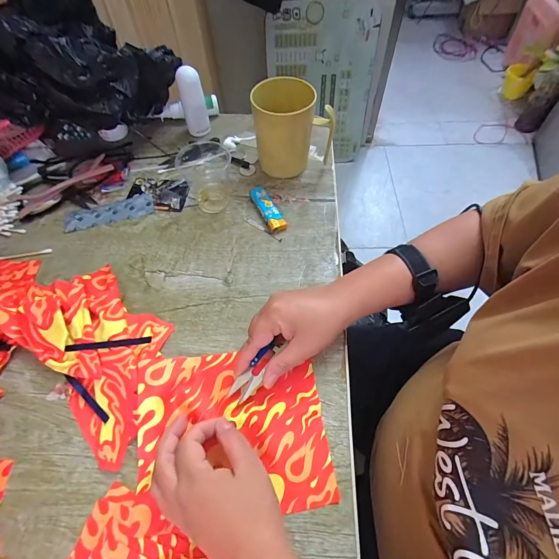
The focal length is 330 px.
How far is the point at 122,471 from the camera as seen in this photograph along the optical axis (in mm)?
302

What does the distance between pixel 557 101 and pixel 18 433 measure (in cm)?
217.2

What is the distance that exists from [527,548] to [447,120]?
1971mm

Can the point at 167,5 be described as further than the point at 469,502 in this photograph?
Yes

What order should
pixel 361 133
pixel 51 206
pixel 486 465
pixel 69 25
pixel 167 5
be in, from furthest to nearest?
pixel 361 133
pixel 167 5
pixel 51 206
pixel 69 25
pixel 486 465

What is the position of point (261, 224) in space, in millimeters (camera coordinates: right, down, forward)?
(-25, -75, 446)

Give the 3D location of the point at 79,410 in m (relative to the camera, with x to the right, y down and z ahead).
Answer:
(-0.199, 0.131, 0.327)

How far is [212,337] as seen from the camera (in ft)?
1.204

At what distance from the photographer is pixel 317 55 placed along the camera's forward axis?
123.5 cm

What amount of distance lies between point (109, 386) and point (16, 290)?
17.9cm

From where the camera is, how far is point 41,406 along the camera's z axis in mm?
331

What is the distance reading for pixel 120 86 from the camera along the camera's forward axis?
1.367 feet

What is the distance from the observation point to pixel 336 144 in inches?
58.79

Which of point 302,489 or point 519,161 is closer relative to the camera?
point 302,489

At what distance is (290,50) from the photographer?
117.5 centimetres

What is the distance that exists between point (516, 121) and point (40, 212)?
6.763ft

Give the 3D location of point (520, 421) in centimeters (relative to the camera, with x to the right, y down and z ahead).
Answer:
(13.8, 8.2, 18.8)

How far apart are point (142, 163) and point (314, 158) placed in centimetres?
27.0

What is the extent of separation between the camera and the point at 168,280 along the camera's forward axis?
40.4cm

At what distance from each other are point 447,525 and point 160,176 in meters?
0.515

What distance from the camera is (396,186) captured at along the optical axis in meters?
1.454

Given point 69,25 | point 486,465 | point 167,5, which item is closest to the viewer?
point 486,465

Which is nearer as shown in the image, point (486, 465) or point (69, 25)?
point (486, 465)
